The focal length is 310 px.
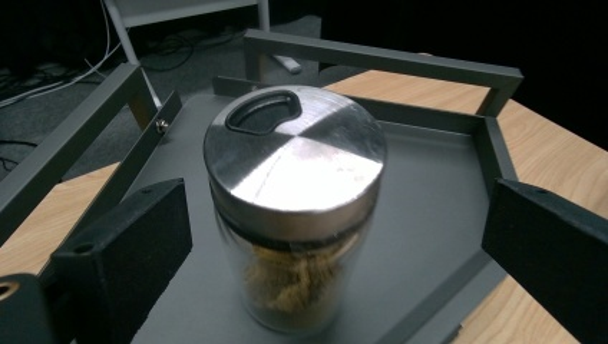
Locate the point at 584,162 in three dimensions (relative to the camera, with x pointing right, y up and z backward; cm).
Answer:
(36.5, 1.3, -40.3)

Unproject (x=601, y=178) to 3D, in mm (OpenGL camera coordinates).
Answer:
(370, -8, -384)

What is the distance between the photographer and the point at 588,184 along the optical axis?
1.236 ft

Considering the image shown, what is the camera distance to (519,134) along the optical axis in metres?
0.440

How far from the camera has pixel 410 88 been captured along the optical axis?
1.716 ft

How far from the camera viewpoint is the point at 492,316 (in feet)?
0.879

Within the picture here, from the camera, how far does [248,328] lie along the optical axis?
212 millimetres

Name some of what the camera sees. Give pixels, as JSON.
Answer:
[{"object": "glass jar", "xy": [294, 178]}]

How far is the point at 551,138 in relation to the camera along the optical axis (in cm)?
43.7

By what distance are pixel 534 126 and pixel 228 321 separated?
1.606 ft

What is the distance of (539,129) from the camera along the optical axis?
45.0cm

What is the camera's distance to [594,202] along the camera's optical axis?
355 mm
